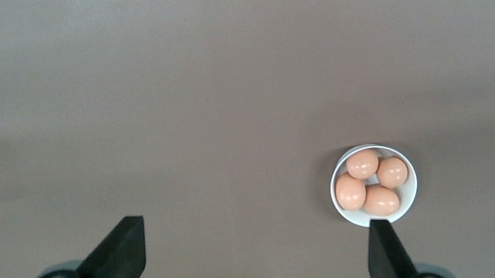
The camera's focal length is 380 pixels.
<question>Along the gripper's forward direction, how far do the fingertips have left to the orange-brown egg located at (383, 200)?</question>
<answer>Counting only the direction the gripper points, the orange-brown egg located at (383, 200) is ahead of the jaw tips by 34.2 cm.</answer>
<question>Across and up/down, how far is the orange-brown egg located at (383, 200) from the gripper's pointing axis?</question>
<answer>The sideways and vertical offset from the gripper's axis to the orange-brown egg located at (383, 200) is 14.8 cm right and 13.4 cm down.</answer>
